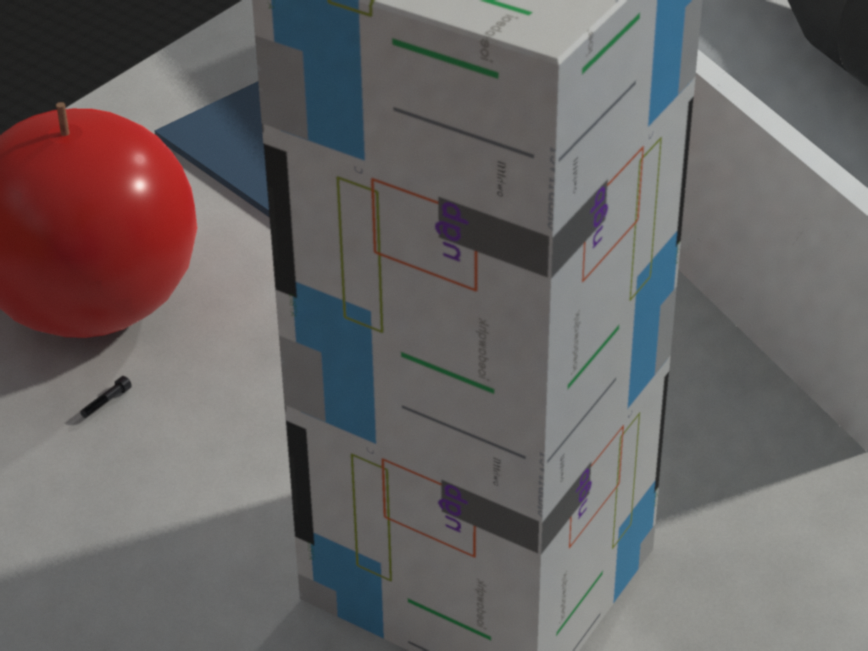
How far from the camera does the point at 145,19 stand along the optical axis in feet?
6.905

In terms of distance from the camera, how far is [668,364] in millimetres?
491

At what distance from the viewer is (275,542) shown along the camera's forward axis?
53.9 centimetres

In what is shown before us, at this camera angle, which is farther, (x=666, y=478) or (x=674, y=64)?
(x=666, y=478)

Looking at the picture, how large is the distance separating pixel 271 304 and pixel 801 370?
0.546ft

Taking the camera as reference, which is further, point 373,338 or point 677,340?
point 677,340

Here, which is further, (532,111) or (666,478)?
(666,478)

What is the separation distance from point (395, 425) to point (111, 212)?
0.486 ft

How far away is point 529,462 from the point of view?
1.441 feet

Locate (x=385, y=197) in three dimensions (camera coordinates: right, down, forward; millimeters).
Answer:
(-10, -27, 416)

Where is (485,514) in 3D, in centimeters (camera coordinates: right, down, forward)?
(1.2, 4.5, 45.9)

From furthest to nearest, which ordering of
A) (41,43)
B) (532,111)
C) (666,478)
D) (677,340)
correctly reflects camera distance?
1. (41,43)
2. (677,340)
3. (666,478)
4. (532,111)

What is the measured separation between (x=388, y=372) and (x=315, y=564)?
82 millimetres

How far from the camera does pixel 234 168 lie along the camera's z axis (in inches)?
26.41

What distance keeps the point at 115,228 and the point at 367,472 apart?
0.446 ft

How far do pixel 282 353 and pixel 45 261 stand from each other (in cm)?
12.8

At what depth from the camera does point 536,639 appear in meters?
0.475

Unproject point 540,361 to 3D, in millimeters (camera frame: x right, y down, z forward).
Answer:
(23, 8, 419)

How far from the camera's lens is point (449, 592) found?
48.3 centimetres

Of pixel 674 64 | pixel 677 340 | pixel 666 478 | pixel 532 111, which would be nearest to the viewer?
pixel 532 111

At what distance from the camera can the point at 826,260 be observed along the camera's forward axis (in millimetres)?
552

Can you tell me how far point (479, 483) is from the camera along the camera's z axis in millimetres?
453

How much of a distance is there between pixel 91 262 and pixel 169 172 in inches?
1.51
